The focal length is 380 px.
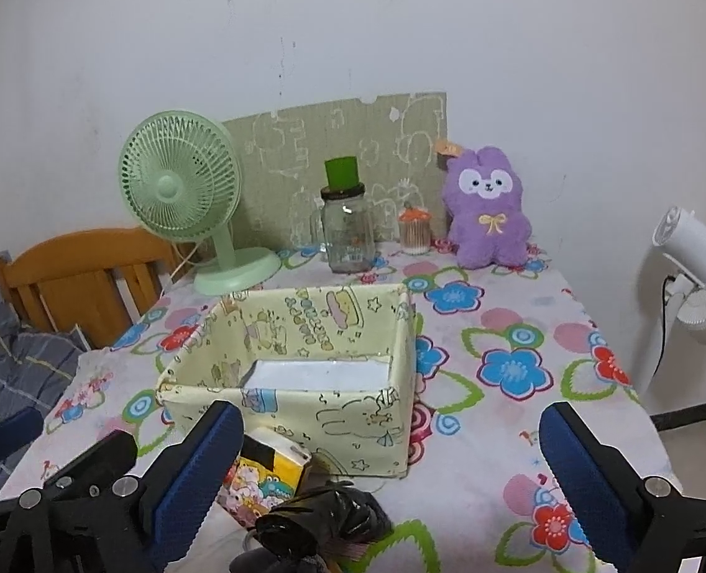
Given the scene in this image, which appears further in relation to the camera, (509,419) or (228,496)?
(509,419)

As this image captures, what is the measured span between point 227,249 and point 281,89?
1.036 ft

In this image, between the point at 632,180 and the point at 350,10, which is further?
the point at 632,180

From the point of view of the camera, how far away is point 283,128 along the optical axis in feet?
2.236

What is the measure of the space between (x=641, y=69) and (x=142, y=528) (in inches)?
34.81

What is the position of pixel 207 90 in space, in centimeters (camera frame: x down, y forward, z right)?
(-39.2, 65.8, -30.0)

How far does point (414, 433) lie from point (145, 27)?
90.4 cm

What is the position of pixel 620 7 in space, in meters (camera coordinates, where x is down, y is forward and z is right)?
(-0.552, 0.450, 0.493)

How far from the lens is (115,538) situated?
0.167ft

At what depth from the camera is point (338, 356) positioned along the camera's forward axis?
40.2 centimetres

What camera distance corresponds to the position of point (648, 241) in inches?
25.66

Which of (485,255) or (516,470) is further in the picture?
(485,255)

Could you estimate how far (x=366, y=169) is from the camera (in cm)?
69.8

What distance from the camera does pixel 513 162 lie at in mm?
644

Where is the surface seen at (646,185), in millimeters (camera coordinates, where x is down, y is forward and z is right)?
(-220, 603, 600)

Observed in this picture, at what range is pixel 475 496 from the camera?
9.85 inches

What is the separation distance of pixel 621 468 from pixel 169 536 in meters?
0.102

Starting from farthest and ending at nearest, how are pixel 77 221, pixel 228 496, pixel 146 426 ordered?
pixel 77 221 > pixel 146 426 > pixel 228 496

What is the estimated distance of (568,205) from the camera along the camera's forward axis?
2.158 ft

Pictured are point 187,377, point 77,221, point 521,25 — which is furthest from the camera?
point 77,221

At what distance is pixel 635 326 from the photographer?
0.748 meters

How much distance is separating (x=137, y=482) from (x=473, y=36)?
73.2 centimetres

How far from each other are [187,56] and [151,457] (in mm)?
717
